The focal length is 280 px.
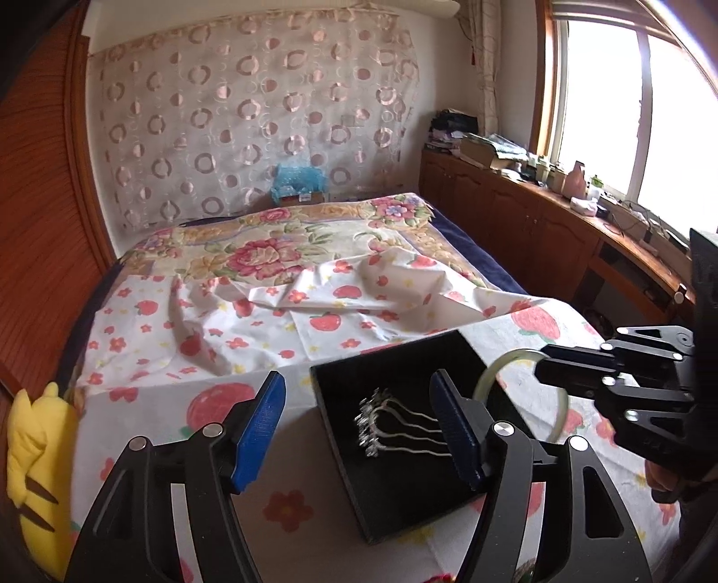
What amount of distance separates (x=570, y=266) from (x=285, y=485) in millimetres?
1405

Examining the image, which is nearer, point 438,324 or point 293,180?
point 438,324

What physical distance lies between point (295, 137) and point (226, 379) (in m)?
1.838

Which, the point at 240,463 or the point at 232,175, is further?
the point at 232,175

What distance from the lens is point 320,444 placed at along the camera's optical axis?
0.200 meters

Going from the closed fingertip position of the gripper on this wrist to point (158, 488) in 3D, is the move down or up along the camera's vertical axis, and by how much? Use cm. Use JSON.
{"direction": "down", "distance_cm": 1.8}

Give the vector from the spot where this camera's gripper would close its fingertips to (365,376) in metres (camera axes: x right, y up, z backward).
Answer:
(0.006, -0.021, -0.080)

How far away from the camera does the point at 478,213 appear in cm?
156.1

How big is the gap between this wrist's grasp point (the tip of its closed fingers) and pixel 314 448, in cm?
10.9

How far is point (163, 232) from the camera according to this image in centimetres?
102.3

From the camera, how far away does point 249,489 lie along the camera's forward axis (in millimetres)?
164

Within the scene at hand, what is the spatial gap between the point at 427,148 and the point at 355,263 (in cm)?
154.3

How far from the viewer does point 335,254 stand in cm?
95.9

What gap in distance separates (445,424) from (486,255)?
105.6 cm

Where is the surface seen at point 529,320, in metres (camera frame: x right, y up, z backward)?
(0.229, -0.021, -0.318)

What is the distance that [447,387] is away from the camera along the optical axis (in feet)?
0.333

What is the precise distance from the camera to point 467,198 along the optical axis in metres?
1.612

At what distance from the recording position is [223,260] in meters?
0.922

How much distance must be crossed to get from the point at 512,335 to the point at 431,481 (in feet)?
0.672

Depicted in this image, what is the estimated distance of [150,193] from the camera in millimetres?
1384

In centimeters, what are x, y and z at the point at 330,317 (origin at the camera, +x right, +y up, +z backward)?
(-7.0, -3.1, -69.6)

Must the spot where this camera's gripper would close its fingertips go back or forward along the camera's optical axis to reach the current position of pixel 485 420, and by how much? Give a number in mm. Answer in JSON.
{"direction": "back", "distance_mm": 51}

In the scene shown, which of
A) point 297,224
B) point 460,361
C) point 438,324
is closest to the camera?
point 460,361

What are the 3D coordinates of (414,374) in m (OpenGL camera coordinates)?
(0.049, -0.060, -0.229)

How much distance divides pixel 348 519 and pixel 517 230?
1.547 metres

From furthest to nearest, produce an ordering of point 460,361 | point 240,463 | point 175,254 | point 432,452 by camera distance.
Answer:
point 175,254, point 460,361, point 432,452, point 240,463

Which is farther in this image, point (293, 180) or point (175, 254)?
point (293, 180)
